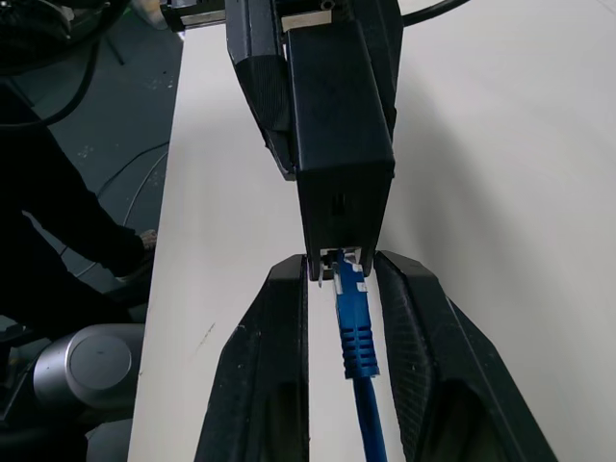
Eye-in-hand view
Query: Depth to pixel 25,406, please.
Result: 34 centimetres.
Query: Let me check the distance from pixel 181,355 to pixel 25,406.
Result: 23 centimetres.
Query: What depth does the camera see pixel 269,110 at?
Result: 9 centimetres.
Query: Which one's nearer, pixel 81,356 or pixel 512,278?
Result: Pixel 512,278.
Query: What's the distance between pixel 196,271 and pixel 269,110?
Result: 18 centimetres.
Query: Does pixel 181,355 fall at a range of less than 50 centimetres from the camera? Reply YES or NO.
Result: YES.
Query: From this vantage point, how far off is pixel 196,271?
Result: 25 centimetres.
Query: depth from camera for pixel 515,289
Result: 20 centimetres.
